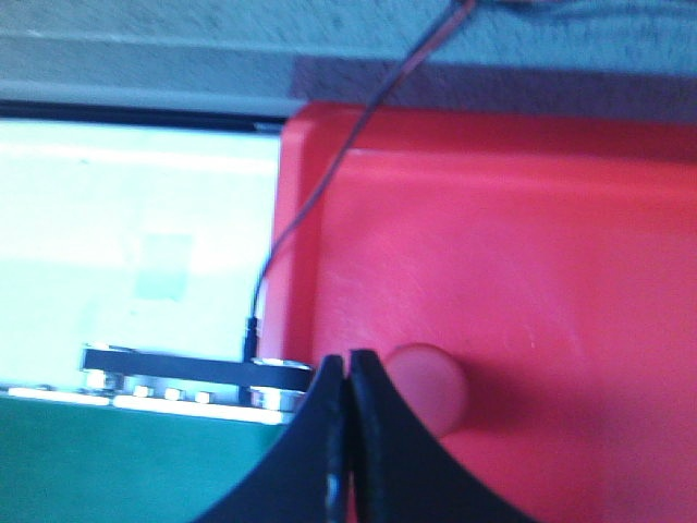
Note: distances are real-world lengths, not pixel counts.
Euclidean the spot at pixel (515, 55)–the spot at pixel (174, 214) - 21.0 cm.
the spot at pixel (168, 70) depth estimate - 26.4 cm.
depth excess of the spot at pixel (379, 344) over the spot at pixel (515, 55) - 6.5 cm.
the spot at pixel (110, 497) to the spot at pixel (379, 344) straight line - 14.6 cm.
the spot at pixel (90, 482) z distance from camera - 21.9 cm.
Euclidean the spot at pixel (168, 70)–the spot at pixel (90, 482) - 18.8 cm.
